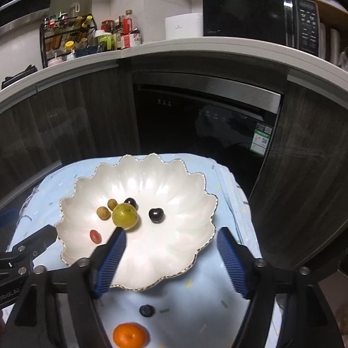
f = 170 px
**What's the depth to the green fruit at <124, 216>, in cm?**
26.5 centimeters

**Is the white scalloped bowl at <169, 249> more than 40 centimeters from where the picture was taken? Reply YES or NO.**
NO

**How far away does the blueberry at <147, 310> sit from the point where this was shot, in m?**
0.171 meters

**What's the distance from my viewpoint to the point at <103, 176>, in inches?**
13.6 inches

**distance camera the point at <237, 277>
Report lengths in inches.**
2.8 inches

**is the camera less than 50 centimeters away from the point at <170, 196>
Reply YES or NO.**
YES

